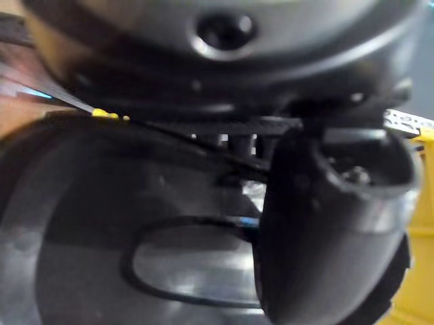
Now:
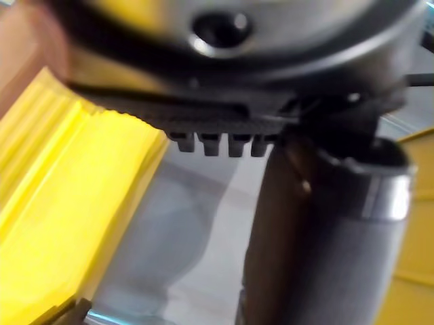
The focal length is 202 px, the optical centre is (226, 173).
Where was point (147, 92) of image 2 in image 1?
on the gripper
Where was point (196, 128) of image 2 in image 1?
on the gripper
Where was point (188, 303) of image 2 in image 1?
out of view
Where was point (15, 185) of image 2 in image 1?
out of view
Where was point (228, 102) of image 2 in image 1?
on the gripper
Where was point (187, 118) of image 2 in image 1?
on the gripper
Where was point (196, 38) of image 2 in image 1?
moved
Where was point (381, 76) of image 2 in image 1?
on the gripper
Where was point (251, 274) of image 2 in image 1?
on the gripper
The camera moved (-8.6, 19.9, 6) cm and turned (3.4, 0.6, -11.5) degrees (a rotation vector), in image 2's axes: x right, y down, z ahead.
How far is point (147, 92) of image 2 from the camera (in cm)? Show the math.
Match in image 1: it moves with the camera, so can't triangulate
Estimated depth ≈ 4.8 cm
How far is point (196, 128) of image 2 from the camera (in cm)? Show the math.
Match in image 1: it moves with the camera, so can't triangulate
Estimated depth ≈ 6.5 cm
